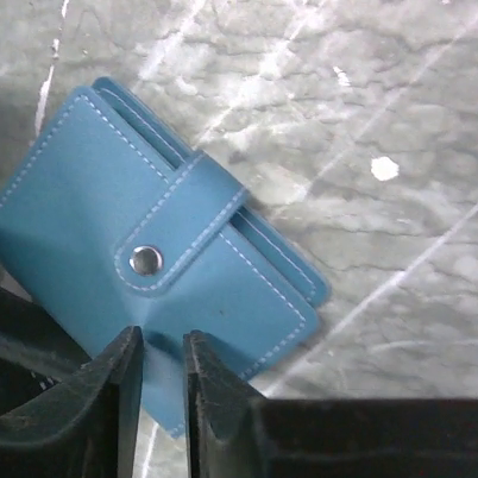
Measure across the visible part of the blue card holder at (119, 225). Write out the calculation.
Real span ≈ 10.2 cm
Edge pixels: (37, 141), (264, 368)
Span in the image = √((264 - 37)² + (368 - 141)²) = 321 px
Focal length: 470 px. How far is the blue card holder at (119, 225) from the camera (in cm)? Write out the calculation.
Depth = focal length × real span / span in the image = 470 × 10.2 / 321 = 14.9 cm
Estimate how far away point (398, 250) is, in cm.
14.5
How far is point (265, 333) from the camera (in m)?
0.146
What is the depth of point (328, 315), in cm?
15.6
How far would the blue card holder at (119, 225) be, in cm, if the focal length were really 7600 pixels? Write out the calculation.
Depth = focal length × real span / span in the image = 7600 × 10.2 / 321 = 241.5 cm
